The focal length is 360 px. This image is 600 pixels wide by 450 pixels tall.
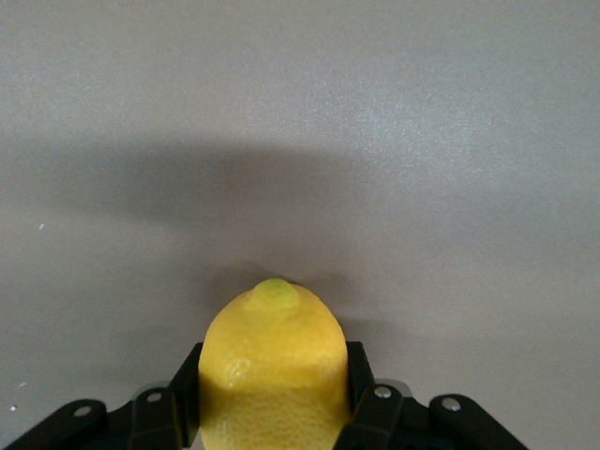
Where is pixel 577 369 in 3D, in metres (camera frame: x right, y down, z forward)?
(0.130, 0.068, 0.170)

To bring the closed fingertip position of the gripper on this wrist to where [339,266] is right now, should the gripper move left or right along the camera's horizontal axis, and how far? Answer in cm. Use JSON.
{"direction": "right", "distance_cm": 2.8}

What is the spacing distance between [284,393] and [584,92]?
16.3 centimetres

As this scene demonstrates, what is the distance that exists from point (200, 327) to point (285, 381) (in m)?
0.074

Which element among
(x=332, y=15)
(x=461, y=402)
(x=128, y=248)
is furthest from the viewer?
(x=128, y=248)

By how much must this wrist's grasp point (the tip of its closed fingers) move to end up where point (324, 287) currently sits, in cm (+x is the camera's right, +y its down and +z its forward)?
(2.1, -3.2, 0.2)

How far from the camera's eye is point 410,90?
148 millimetres

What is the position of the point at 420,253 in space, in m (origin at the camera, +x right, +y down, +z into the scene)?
(0.053, 0.012, 0.161)

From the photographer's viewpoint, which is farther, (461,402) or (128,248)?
(128,248)

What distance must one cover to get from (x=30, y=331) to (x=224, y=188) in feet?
0.398

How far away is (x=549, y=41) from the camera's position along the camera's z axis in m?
0.142

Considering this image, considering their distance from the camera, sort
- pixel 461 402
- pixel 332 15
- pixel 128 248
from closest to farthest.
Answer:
1. pixel 461 402
2. pixel 332 15
3. pixel 128 248

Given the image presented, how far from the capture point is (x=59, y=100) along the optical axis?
15.3 cm

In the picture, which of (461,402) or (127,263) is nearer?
(461,402)

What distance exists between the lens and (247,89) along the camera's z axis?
15.0cm

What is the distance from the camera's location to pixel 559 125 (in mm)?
148

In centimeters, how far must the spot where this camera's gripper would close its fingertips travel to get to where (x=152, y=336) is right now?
6.3

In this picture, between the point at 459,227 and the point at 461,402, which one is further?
the point at 459,227

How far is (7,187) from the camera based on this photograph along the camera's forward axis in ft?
0.531

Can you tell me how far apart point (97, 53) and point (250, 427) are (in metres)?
0.155

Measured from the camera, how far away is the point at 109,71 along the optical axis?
0.150 meters

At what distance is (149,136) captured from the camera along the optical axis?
0.155 meters

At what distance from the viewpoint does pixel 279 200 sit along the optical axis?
0.520 ft

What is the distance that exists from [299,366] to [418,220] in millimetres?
82

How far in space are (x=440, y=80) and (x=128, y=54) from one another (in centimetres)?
12.8

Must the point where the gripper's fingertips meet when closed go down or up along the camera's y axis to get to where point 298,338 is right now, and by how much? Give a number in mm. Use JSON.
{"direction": "up", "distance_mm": 23}

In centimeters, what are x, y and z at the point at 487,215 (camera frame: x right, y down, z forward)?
(8.1, -0.5, 15.7)
